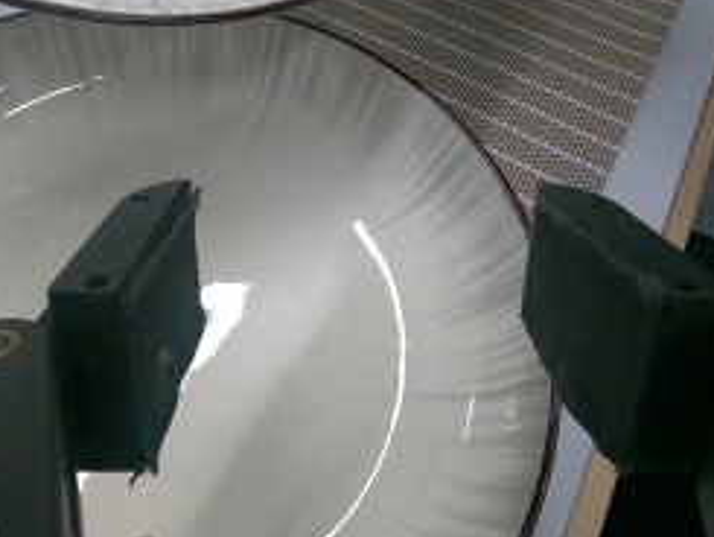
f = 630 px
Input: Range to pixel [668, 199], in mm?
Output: 211mm
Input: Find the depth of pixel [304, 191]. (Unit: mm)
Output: 176mm
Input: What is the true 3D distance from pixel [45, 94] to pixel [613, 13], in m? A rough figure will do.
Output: 0.21m
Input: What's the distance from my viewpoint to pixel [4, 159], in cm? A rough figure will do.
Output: 17cm
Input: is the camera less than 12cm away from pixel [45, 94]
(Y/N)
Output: N
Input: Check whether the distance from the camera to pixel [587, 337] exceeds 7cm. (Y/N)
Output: Y
